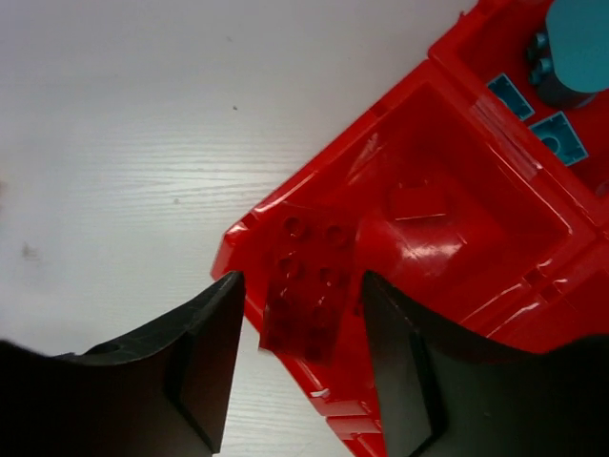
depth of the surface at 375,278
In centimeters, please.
13.2 centimeters.

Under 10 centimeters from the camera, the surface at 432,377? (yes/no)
Yes.

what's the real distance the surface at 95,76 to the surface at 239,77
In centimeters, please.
12.6 centimeters.

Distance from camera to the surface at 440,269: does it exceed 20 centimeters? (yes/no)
Yes.

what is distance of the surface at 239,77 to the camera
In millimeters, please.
287 millimeters.

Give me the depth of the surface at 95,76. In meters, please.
0.308 meters.

